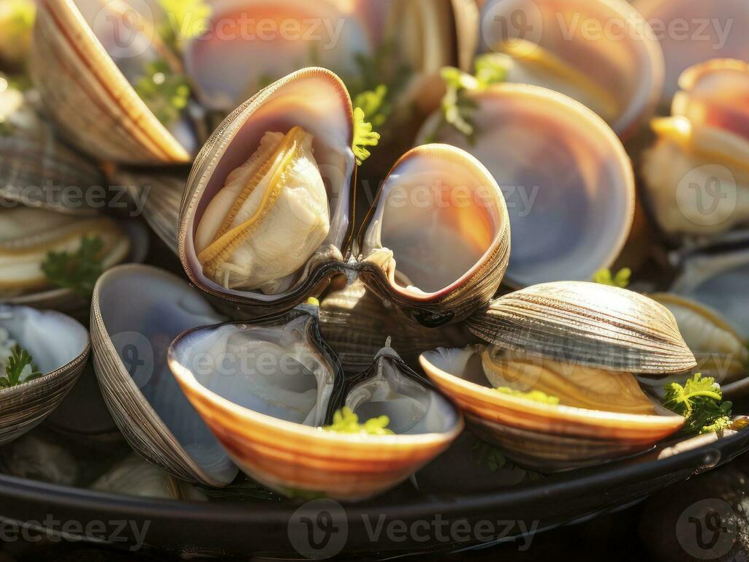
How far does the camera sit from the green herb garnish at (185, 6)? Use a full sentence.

The estimated depth of the green herb garnish at (185, 6) from the camera is 27.8 centimeters.

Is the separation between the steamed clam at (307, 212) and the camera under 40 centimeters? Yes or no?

yes

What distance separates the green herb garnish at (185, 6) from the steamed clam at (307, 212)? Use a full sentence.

The Euclidean distance from the green herb garnish at (185, 6) to the steamed clam at (307, 212) measures 7.3 centimeters.

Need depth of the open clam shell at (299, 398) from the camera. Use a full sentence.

The estimated depth of the open clam shell at (299, 398) from the camera is 22.8 centimeters.

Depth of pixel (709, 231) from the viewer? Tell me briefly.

Pixel (709, 231) sits 27.0 centimeters from the camera.

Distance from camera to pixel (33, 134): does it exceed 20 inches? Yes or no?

no

